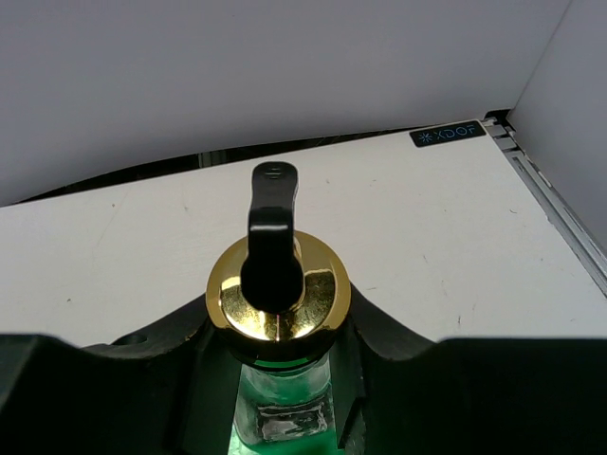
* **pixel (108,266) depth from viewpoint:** 0.451 m.
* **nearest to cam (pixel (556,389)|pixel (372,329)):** Pixel (556,389).
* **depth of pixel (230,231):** 0.471 m.
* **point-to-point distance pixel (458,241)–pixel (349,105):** 0.241 m.
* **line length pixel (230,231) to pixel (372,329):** 0.403 m.
